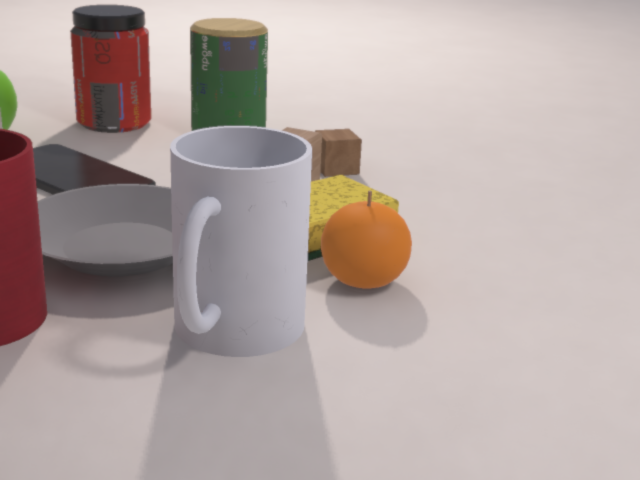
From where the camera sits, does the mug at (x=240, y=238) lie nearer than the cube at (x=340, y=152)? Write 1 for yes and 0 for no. 1
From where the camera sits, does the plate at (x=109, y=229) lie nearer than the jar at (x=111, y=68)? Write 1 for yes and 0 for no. 1
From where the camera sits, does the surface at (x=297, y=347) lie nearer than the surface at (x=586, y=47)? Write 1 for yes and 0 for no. 1
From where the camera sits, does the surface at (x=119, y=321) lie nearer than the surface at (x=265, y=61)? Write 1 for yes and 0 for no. 1
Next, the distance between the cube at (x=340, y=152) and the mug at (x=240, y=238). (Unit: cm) 32.3
